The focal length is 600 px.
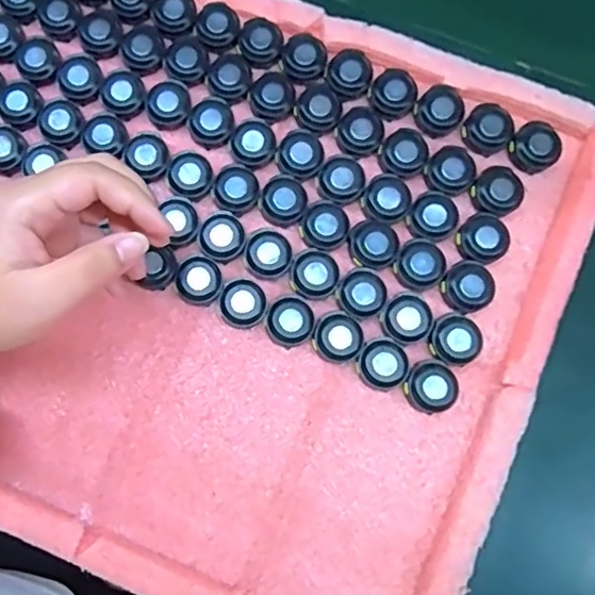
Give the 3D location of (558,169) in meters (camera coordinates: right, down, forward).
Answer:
(0.162, -0.081, 0.412)

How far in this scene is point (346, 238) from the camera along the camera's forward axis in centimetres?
38.1

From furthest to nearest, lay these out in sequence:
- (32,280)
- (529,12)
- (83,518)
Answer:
(529,12), (83,518), (32,280)

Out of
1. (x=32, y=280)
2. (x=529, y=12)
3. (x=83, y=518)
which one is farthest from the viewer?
(x=529, y=12)

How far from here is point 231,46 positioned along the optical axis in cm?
39.8

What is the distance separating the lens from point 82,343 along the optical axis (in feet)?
1.170

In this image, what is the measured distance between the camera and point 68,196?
0.831 feet

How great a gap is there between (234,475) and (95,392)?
0.098m

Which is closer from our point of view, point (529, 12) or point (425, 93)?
point (425, 93)

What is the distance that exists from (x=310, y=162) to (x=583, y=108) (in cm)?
17.6

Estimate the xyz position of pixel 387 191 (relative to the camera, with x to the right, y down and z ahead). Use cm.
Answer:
(5.3, -6.6, 38.6)

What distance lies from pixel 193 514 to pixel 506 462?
18.2 cm

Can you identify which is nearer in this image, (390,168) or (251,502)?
(251,502)

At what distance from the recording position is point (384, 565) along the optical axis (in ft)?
1.159

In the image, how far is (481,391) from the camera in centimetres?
37.9

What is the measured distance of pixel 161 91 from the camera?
0.382m

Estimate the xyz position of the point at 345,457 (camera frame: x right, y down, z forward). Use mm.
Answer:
(26, 95, 362)

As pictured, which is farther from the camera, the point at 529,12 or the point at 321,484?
the point at 529,12

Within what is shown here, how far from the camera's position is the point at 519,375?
373 millimetres

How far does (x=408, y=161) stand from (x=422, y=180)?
0.052ft

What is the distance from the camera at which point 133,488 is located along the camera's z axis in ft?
1.128

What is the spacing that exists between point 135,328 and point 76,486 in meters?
0.101

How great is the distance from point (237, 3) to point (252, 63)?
0.145 feet
